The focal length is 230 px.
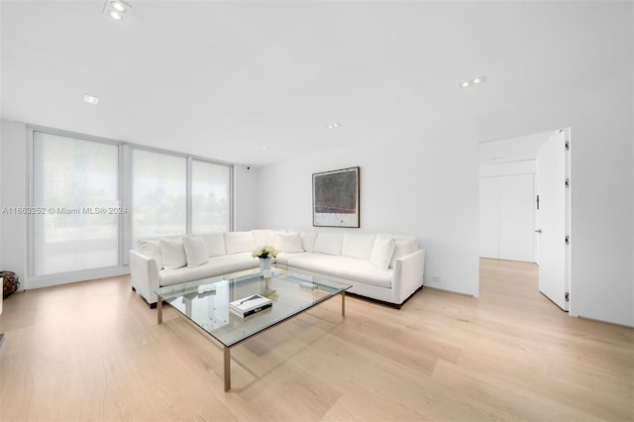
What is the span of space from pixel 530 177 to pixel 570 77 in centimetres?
401

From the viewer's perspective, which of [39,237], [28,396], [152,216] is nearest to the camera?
[28,396]

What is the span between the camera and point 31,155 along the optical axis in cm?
340

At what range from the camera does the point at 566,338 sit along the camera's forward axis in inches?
82.7

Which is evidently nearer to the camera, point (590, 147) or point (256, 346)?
point (256, 346)

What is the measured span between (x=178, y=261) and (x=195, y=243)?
0.34 metres

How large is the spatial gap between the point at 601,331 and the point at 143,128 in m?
6.05

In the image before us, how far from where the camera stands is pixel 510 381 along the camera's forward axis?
5.16 feet

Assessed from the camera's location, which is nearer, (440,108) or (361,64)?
(361,64)

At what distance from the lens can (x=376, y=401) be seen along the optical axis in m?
1.42

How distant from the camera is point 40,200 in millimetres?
3475

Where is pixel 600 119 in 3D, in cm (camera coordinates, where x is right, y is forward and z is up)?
(298, 238, 96)

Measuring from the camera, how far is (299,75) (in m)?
2.11

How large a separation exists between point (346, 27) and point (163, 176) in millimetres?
4611

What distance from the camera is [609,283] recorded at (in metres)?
2.34

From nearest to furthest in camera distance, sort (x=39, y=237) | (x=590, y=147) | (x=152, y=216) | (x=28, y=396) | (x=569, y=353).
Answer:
(x=28, y=396) → (x=569, y=353) → (x=590, y=147) → (x=39, y=237) → (x=152, y=216)

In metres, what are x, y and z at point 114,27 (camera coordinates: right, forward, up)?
(-1.40, 1.56, 1.27)

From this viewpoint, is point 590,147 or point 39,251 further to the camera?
point 39,251

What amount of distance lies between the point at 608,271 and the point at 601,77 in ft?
6.39

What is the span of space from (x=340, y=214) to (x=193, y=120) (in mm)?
2895

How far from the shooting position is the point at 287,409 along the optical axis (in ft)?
4.47

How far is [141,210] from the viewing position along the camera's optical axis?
14.3 ft

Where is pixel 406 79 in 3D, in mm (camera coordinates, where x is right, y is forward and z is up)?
(866, 2189, 1267)
